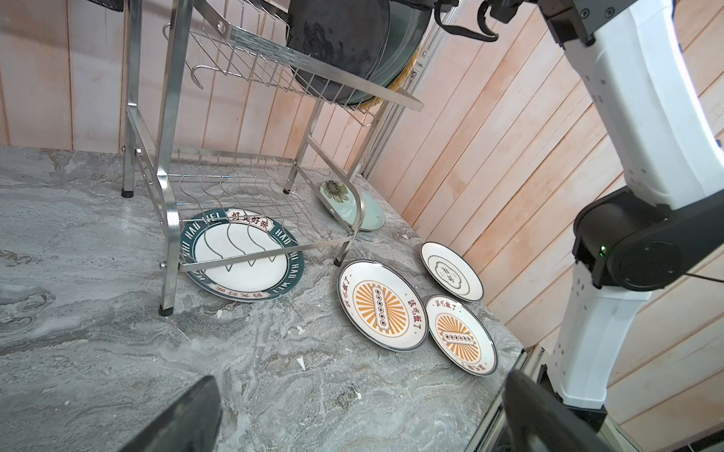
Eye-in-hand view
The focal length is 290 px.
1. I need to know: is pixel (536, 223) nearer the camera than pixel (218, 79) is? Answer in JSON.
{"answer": false}
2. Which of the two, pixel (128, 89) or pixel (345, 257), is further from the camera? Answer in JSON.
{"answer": "pixel (345, 257)"}
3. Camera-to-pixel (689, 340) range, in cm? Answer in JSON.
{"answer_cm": 58.8}
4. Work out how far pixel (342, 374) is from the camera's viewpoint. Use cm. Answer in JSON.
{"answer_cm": 42.3}
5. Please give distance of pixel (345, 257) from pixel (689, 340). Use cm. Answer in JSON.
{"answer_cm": 72.5}
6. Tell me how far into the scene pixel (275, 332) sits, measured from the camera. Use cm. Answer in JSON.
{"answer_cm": 42.2}
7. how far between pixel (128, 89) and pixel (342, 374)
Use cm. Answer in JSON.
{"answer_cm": 47.4}
